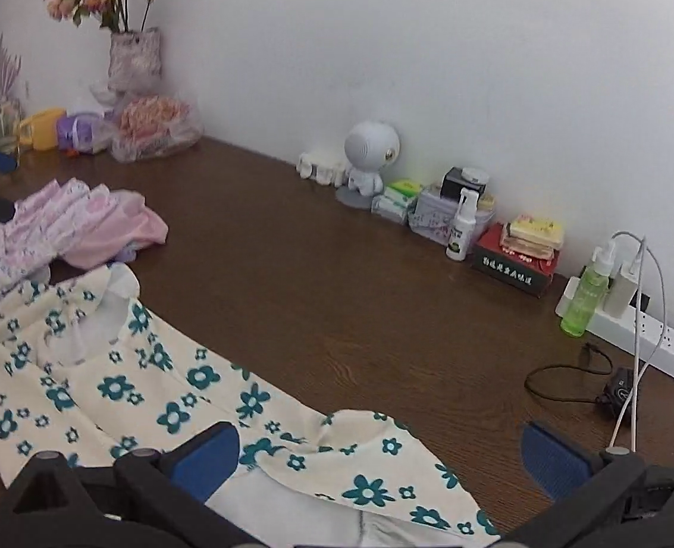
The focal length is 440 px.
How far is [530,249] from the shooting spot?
1.823 ft

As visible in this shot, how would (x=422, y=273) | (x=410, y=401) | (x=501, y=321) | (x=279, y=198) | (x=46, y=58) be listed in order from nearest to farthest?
(x=410, y=401)
(x=501, y=321)
(x=422, y=273)
(x=279, y=198)
(x=46, y=58)

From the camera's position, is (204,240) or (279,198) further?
(279,198)

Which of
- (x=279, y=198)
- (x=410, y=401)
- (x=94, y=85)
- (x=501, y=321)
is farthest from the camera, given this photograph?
(x=94, y=85)

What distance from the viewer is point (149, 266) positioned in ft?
1.668

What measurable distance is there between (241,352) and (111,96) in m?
0.792

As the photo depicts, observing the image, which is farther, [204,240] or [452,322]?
[204,240]

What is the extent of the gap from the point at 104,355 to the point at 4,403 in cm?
11.0

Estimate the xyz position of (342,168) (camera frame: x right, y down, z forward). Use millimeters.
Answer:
(7, -180, 742)

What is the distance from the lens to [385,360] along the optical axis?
419 millimetres

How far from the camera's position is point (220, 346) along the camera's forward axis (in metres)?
0.412

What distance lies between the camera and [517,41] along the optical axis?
512mm

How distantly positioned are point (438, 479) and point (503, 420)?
0.108m

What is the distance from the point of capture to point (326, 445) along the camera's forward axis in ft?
1.050

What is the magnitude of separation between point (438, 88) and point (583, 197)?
0.864 ft

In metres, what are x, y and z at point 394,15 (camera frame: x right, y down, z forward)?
(0.078, -0.403, 0.600)

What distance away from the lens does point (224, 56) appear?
2.736 ft

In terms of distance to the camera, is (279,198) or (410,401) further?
(279,198)

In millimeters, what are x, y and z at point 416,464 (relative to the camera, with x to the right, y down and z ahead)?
(57, 140, 303)

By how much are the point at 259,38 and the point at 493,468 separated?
810 millimetres

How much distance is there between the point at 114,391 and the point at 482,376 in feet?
1.133

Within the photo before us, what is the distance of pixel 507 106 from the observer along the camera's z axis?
0.561m

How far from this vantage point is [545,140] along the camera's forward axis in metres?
0.546
